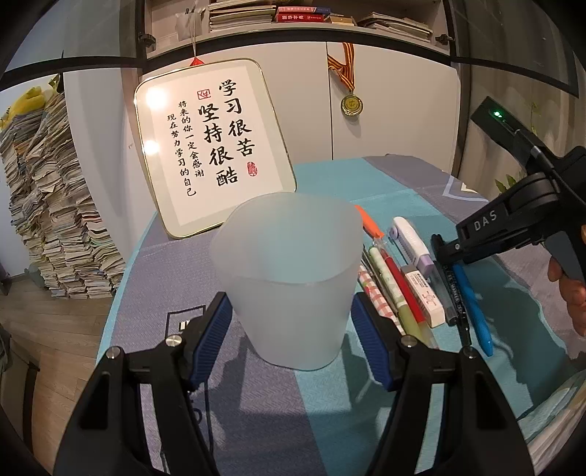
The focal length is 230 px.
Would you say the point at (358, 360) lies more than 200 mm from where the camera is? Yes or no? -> no
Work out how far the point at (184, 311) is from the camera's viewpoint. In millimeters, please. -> about 174 mm
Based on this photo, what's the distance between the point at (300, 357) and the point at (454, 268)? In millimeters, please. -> about 165 mm
